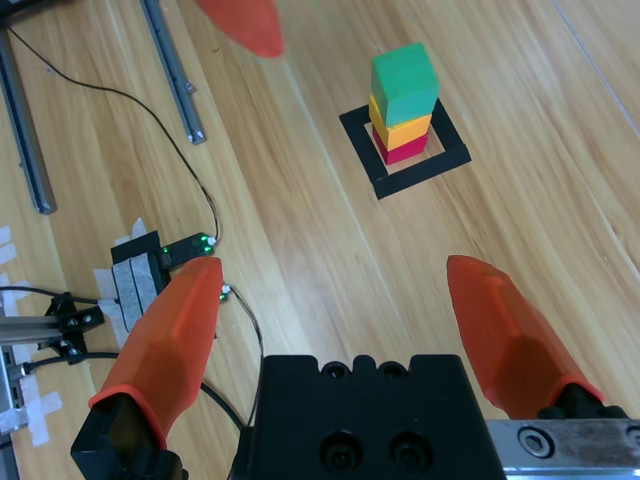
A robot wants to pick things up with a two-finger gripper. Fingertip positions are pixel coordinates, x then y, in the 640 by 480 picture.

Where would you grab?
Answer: [[361, 109], [448, 93]]

